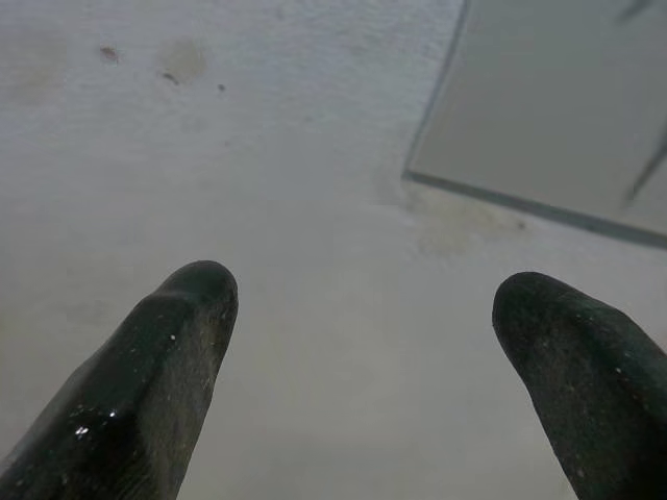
**Report the depth value at the spot at pixel (30, 124).**
23.3 cm

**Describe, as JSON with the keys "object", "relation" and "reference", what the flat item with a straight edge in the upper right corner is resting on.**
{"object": "flat grey panel", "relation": "on", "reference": "pale stained surface"}

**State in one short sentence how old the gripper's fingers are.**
The photo can't show how old the gripper's fingers are.

**How far into the scene is the spot at pixel (594, 124), counting from the camera?**
26.3 cm

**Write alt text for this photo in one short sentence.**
Two dark gripper fingers reach over a pale, stained surface.

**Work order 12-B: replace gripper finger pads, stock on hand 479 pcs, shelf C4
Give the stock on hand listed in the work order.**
479 pcs

**quick check: the spot at pixel (619, 276) or the point at (314, 189) closer to cam?**
The point at (314, 189)

**please estimate depth for the spot at pixel (590, 107)**
25.7 cm

